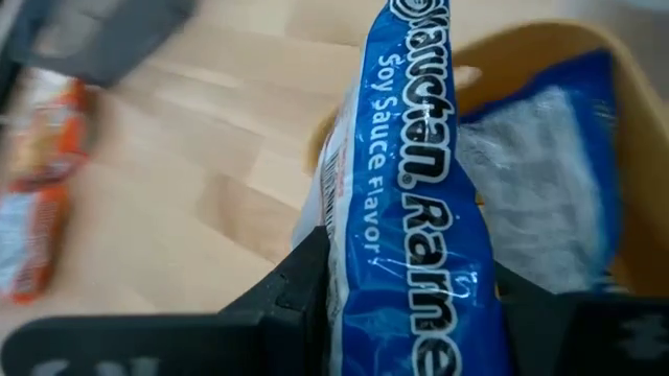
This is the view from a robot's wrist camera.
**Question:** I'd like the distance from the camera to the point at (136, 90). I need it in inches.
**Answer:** 16.2 inches

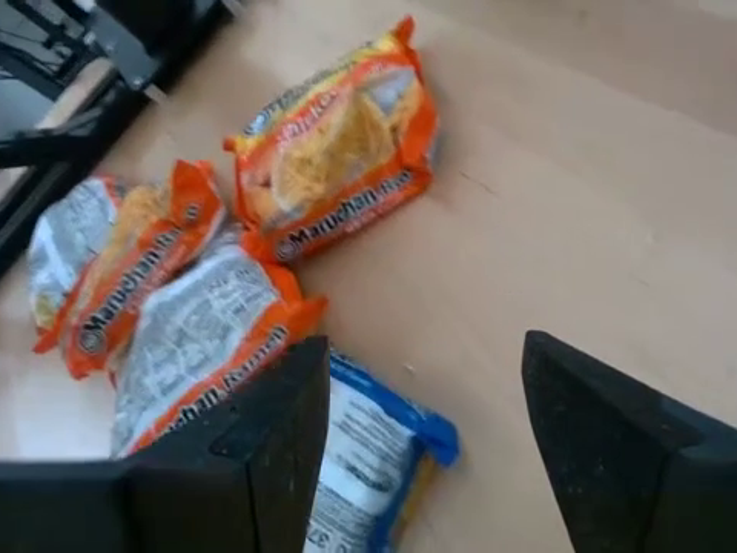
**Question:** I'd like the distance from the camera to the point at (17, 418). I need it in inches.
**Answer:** 15.0 inches

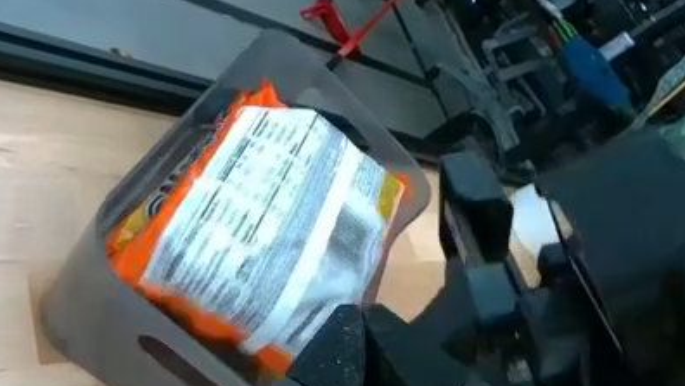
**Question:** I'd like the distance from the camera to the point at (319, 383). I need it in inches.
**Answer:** 2.8 inches

